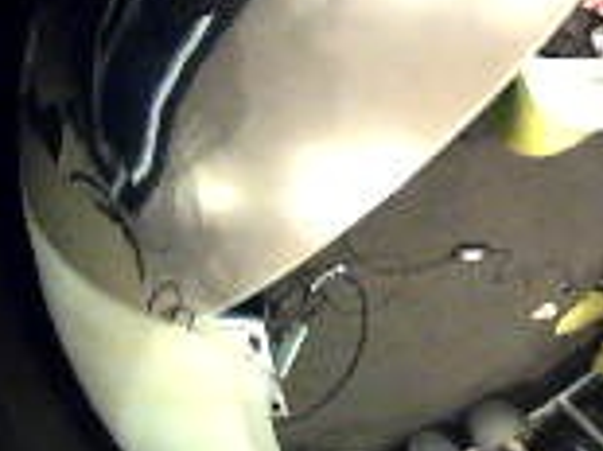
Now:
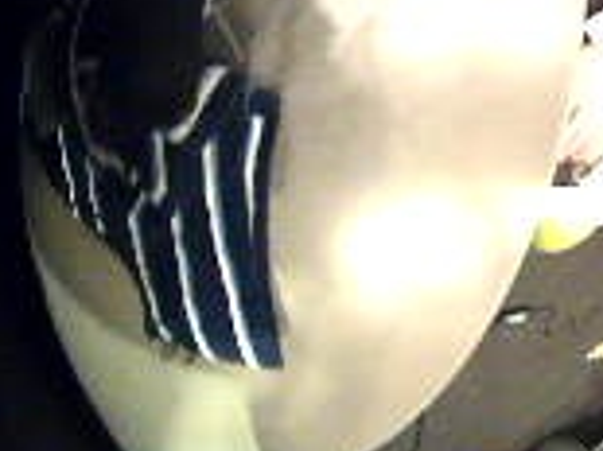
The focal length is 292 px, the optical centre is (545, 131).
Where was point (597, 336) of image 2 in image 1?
[545, 294]
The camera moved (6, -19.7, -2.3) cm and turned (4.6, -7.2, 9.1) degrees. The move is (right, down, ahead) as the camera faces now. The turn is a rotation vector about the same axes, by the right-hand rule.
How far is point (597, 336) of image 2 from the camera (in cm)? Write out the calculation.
Same point in image 1: (545, 294)
Lens distortion: too large to triangulate
Depth ≈ 173.5 cm
